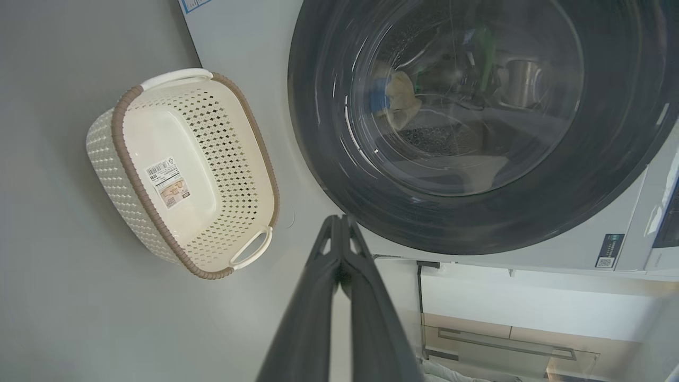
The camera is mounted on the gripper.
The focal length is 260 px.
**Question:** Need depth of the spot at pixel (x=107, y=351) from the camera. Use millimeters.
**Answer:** 373 mm

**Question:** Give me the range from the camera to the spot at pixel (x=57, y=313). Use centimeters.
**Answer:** 32.2 cm

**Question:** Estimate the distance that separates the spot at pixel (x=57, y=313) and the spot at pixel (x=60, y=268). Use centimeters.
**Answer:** 6.1 cm

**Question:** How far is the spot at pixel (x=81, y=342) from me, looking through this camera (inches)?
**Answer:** 13.5 in

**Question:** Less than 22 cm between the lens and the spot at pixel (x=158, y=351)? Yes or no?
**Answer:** No

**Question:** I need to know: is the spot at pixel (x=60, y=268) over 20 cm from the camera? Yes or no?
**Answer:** Yes

